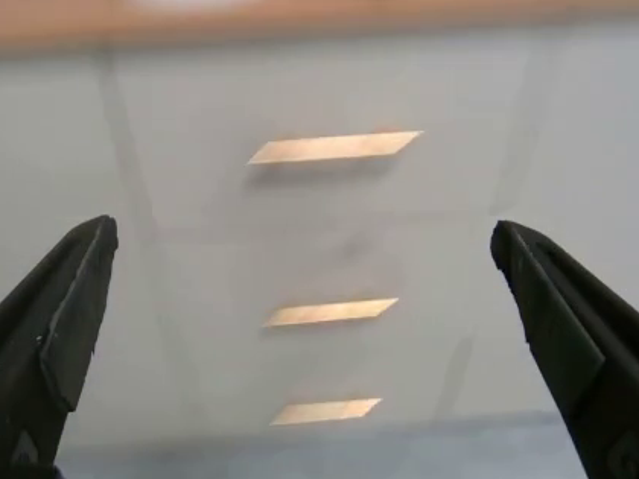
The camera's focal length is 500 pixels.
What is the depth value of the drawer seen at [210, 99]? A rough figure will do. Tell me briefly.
Looking through the camera, the drawer seen at [210, 99] is about 0.47 m away.
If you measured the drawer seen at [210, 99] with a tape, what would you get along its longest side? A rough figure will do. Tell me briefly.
The longest side of the drawer seen at [210, 99] is approximately 0.39 m.
